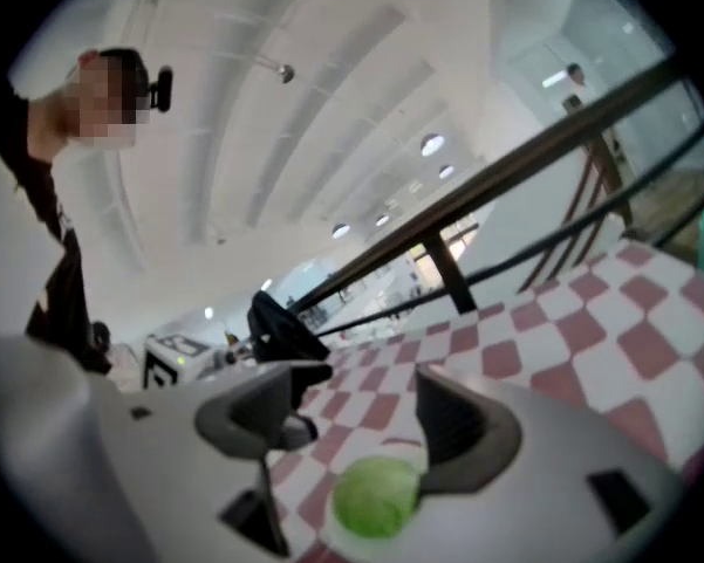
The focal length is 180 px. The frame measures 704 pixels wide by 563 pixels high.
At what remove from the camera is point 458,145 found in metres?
4.193

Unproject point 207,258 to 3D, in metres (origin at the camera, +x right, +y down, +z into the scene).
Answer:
(-3.344, -0.546, 3.414)

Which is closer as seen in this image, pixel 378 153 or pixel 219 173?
pixel 219 173

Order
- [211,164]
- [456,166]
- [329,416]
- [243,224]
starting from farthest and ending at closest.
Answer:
[456,166], [243,224], [211,164], [329,416]

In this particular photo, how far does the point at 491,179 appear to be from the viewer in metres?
0.321

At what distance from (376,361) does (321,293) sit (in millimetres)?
420

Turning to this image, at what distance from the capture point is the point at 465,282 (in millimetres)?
452

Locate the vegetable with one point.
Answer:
(378, 496)

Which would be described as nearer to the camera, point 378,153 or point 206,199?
point 206,199

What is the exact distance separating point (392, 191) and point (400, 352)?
6.816 meters

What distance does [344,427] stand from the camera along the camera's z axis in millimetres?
282

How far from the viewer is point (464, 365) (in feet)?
0.875

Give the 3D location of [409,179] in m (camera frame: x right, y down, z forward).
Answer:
(2.018, -3.573, 5.553)

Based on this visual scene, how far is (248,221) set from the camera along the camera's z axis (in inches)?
164.57

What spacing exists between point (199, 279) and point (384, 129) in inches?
217.16

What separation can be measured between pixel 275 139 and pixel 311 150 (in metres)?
0.836

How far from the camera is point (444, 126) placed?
376.5cm

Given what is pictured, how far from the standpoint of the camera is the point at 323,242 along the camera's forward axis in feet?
19.078
